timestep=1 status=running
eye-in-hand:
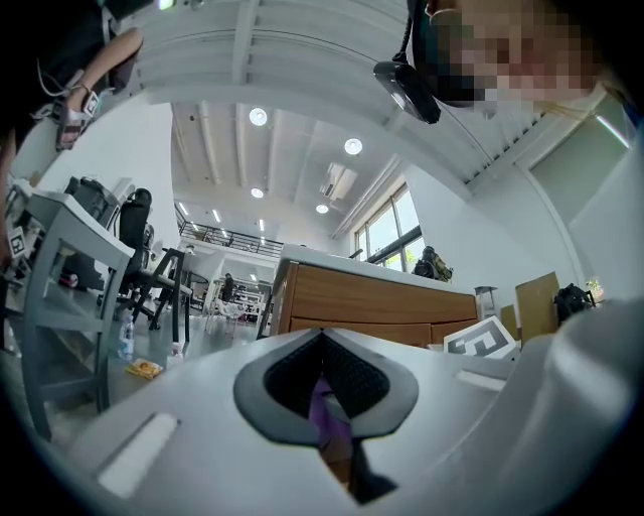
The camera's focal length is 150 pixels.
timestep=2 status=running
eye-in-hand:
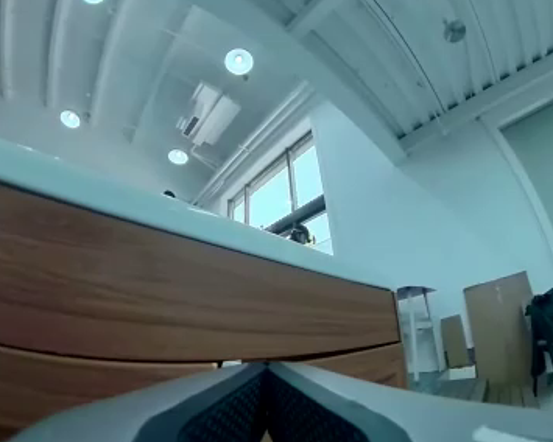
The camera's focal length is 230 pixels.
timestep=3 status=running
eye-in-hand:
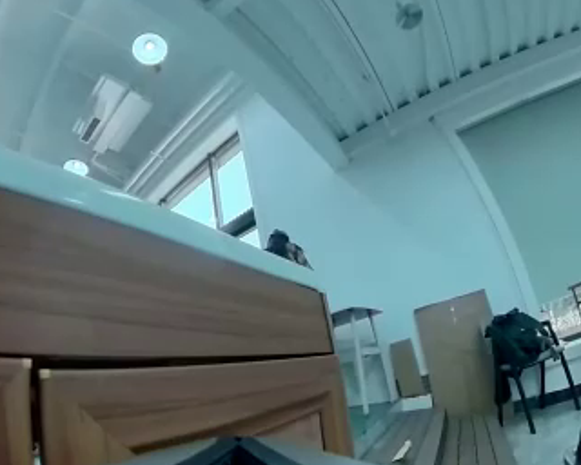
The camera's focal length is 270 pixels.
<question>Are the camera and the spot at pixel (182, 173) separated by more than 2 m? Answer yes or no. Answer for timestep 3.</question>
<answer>yes</answer>
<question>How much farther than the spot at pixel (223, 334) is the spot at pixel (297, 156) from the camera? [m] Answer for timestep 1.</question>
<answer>3.66</answer>
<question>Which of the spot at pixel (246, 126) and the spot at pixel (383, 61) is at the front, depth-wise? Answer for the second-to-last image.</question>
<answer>spot at pixel (383, 61)</answer>
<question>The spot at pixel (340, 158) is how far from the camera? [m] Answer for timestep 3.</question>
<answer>3.12</answer>
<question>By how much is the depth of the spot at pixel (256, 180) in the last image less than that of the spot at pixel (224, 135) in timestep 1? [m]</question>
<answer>0.63</answer>
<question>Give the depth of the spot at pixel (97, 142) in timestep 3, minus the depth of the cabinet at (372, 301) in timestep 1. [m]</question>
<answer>4.63</answer>
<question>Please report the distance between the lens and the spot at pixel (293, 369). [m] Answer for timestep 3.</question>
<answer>0.20</answer>
